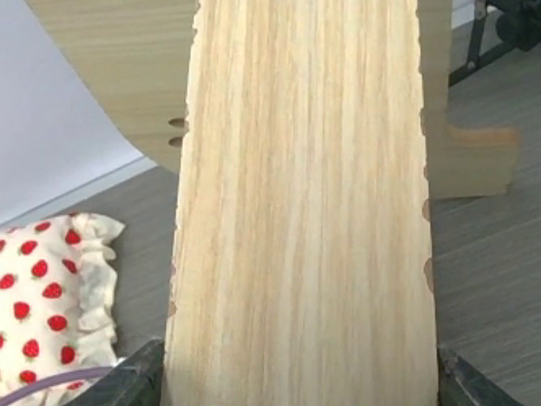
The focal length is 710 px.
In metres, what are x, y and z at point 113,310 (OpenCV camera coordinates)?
(-0.148, 0.103, 0.672)

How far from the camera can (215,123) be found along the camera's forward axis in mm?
146

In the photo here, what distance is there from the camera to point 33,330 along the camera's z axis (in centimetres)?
63.8

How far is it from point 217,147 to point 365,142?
2.9 centimetres

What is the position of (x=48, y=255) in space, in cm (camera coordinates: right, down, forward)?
(-20.7, 5.0, 67.2)

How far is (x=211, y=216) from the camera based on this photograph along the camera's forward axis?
137 mm

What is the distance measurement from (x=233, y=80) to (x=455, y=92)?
18.25 inches

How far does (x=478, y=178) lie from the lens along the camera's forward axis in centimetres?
51.3

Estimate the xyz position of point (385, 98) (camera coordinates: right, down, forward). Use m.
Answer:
(0.024, -0.021, 0.145)

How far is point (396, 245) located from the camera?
0.431ft

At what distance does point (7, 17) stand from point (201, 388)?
0.54 meters

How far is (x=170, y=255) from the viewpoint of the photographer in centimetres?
66.7

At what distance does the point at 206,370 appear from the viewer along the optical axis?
125 mm

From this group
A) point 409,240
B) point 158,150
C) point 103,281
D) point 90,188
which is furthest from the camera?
point 90,188

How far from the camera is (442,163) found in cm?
50.3

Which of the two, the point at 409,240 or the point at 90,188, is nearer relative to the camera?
the point at 409,240

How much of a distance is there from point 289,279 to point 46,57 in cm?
56.1

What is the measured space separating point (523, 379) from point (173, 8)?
0.32 metres

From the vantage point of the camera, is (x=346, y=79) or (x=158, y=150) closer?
(x=346, y=79)

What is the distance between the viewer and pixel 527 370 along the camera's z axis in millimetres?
461

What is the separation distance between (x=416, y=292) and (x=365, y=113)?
0.04 metres

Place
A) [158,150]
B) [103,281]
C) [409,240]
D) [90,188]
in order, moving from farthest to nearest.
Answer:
[90,188]
[103,281]
[158,150]
[409,240]

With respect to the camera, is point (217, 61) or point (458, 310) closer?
point (217, 61)
